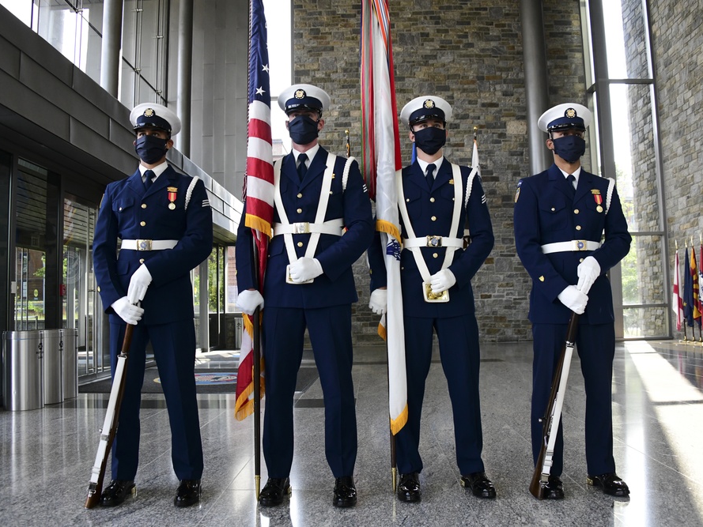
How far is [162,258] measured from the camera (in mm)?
2378

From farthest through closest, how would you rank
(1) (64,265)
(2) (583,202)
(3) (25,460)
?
(1) (64,265) → (3) (25,460) → (2) (583,202)

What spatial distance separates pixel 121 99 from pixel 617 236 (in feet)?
24.8

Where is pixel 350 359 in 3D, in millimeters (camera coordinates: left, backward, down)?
(3, -2393, 399)

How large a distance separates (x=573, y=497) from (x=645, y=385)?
336cm

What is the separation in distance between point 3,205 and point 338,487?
4.03 metres

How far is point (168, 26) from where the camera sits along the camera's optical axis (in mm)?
10265

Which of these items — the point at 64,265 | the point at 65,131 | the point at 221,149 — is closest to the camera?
the point at 65,131

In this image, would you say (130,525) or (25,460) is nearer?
(130,525)

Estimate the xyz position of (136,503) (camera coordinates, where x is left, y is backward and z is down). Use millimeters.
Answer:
(856, -2323, 958)

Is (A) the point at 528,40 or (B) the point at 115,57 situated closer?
(B) the point at 115,57

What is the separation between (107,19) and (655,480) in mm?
6599

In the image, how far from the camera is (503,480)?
248 centimetres

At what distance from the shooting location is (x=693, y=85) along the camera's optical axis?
9891mm

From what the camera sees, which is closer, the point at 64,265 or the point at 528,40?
the point at 64,265

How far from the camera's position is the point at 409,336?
2445 mm

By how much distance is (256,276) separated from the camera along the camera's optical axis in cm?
241

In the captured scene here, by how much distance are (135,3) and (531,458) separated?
9.47 metres

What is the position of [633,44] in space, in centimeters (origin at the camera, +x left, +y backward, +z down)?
(-559, -1138, -434)

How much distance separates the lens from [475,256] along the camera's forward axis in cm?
246

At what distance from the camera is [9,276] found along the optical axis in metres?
4.86

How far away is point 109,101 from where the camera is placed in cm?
552

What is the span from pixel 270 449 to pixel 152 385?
4031mm
